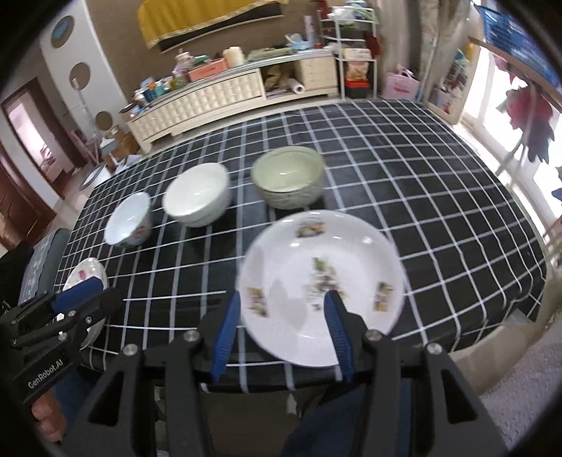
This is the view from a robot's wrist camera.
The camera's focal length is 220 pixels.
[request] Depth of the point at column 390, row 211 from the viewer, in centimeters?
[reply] 26.7
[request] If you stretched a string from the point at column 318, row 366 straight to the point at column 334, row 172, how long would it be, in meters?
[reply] 0.276
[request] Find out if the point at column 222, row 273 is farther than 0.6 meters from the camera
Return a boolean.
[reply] false
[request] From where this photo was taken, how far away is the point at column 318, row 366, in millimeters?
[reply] 164
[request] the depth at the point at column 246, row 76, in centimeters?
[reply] 113.5
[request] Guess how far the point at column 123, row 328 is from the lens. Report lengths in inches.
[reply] 9.4
